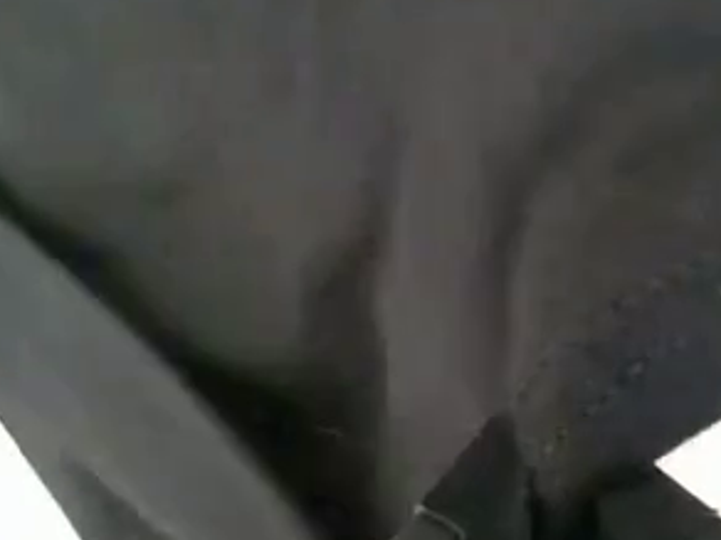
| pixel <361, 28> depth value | 14.2 cm. |
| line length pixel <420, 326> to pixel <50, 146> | 9.3 cm. |
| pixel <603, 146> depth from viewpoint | 12.3 cm. |
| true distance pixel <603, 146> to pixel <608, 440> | 5.4 cm. |
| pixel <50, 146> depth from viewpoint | 18.6 cm. |
